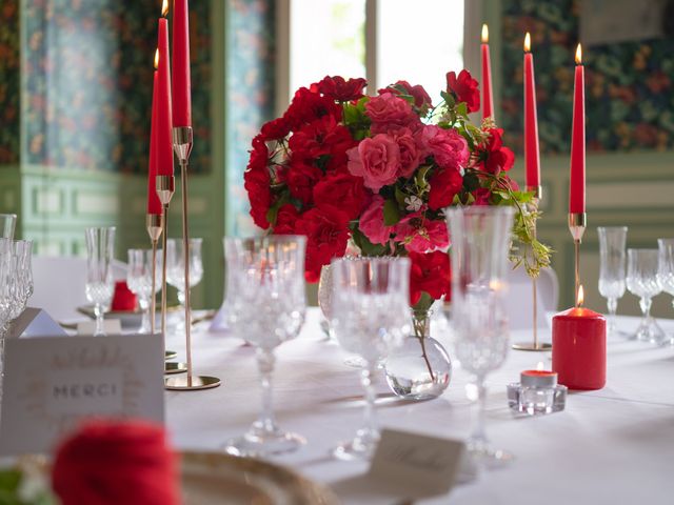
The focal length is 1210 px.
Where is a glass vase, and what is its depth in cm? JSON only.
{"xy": [419, 363], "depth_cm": 134.0}
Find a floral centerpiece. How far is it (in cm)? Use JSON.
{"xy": [385, 176], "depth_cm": 130.1}
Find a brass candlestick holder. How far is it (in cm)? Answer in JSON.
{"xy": [183, 162], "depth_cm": 140.5}
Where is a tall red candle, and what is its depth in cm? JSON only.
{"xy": [577, 143], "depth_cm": 147.6}
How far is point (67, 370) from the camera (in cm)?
111.7
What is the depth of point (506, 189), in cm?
137.4
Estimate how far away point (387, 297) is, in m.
1.112
